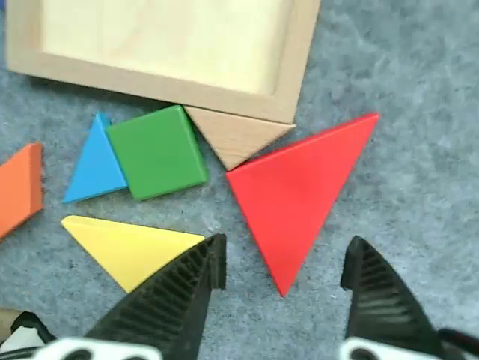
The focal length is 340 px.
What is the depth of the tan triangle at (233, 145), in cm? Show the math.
Actual size ≈ 2.3 cm
Opposite edges: (230, 168), (239, 116)
Size in pixels = √((239 − 230)² + (168 − 116)²) = 53 px
Distance = focal length × actual size ÷ size in pixels = 340 × 2.3 ÷ 53 = 14.8 cm
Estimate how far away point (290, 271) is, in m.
0.16
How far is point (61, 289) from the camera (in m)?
0.18
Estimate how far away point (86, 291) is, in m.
0.18
